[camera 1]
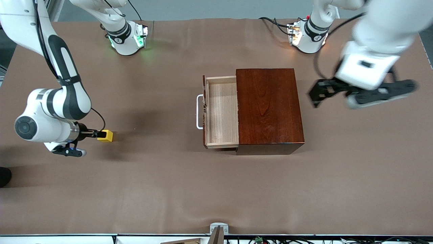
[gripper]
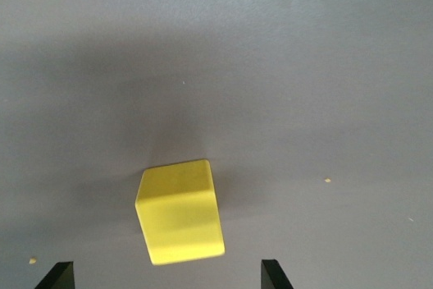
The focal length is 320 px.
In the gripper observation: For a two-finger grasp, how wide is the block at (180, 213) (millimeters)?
49

